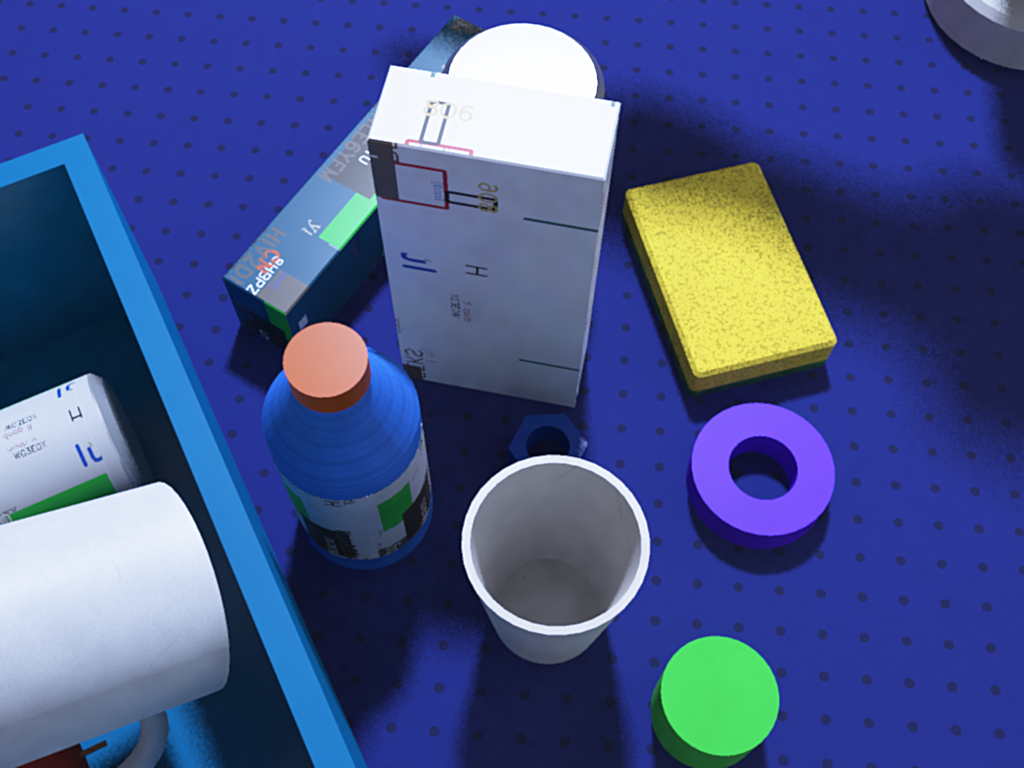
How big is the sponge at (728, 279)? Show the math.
Physical span ≈ 11.4 cm
Edge pixels: (690, 176), (766, 379)
Span in pixels = √((766 - 690)² + (379 - 176)²) = 217 px
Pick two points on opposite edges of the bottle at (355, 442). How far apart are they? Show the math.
Physical span ≈ 5.8 cm
Edge pixels: (279, 473), (420, 417)
Span in pixels = √((420 - 279)² + (473 - 417)²) = 152 px
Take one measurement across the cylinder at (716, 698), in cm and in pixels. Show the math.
Physical span ≈ 5.6 cm
Edge pixels: (666, 749), (760, 656)
Span in pixels = √((760 - 666)² + (749 - 656)²) = 132 px
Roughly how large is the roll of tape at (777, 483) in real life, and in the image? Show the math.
Physical span ≈ 6.4 cm
Edge pixels: (693, 449), (827, 503)
Span in pixels = √((827 - 693)² + (503 - 449)²) = 144 px
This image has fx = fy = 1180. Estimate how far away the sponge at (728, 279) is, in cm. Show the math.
Depth = focal length · physical span / span in pixels = 1180 · 11.4 / 217 = 62.0 cm
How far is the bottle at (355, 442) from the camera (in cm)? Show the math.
Depth = focal length · physical span / span in pixels = 1180 · 5.8 / 152 = 45.0 cm
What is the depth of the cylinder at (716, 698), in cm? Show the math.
Depth = focal length · physical span / span in pixels = 1180 · 5.6 / 132 = 50.1 cm
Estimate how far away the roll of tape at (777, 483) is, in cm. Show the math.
Depth = focal length · physical span / span in pixels = 1180 · 6.4 / 144 = 52.4 cm
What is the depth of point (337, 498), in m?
0.458
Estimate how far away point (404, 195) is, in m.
0.443
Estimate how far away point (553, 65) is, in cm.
53.0
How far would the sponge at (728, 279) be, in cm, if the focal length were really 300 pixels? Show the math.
Depth = focal length · physical span / span in pixels = 300 · 11.4 / 217 = 15.8 cm
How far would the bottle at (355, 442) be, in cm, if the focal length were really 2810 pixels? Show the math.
Depth = focal length · physical span / span in pixels = 2810 · 5.8 / 152 = 107.2 cm
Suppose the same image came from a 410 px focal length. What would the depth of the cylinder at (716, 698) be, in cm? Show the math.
Depth = focal length · physical span / span in pixels = 410 · 5.6 / 132 = 17.4 cm
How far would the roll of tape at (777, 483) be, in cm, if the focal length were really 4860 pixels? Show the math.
Depth = focal length · physical span / span in pixels = 4860 · 6.4 / 144 = 216.0 cm
